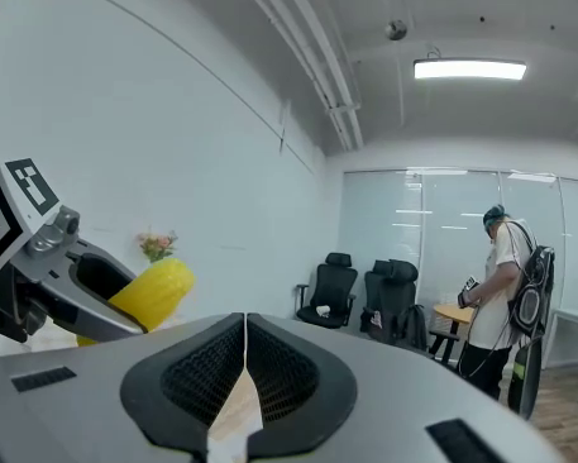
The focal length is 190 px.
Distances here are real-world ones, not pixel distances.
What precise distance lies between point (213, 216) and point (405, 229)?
2.291 meters

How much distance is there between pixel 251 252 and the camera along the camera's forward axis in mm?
1432

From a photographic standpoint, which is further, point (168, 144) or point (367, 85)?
point (367, 85)

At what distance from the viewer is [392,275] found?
4.384ft

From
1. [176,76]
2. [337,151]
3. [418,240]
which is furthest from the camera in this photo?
[337,151]

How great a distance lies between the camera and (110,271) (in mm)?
162

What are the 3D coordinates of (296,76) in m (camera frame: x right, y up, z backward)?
(0.159, 1.809, -1.861)

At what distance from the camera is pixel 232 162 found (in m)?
1.164

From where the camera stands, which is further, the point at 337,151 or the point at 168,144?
the point at 337,151

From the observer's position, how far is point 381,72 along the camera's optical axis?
6.537 feet

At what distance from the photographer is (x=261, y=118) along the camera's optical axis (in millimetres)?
1376

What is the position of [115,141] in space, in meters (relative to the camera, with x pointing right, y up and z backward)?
(-0.715, 0.378, -0.543)

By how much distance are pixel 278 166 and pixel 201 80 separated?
955 mm

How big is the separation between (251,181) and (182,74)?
2.748ft

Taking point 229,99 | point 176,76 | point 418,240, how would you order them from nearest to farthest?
point 176,76 < point 229,99 < point 418,240

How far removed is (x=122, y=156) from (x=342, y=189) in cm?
258.4

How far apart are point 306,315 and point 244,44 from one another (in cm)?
266.9

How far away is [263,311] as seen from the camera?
5.500ft

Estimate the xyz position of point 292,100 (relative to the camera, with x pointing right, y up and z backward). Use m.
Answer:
(0.086, 1.398, -1.799)

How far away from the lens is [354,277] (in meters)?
2.331

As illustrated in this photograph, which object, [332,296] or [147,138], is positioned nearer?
[147,138]

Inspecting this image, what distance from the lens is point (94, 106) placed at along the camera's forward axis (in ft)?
1.395

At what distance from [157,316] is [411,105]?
3.428 m
